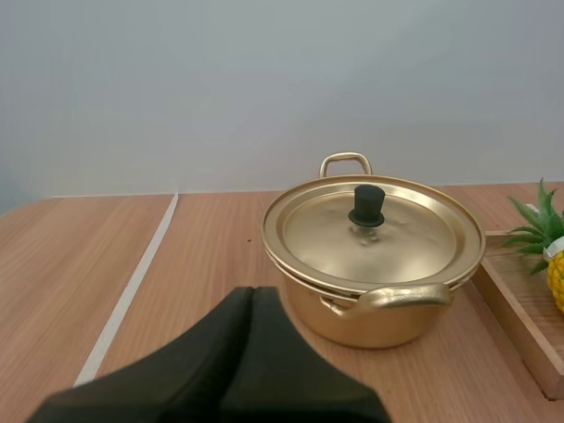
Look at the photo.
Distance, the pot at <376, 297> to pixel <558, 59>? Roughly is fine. About 0.41 m.
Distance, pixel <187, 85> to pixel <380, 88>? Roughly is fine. About 0.23 m.
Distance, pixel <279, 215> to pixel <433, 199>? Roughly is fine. About 0.13 m.
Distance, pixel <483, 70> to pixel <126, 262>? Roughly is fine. About 0.46 m.
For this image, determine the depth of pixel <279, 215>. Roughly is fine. About 0.30 m.
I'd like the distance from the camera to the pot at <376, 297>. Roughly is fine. About 0.19 m.
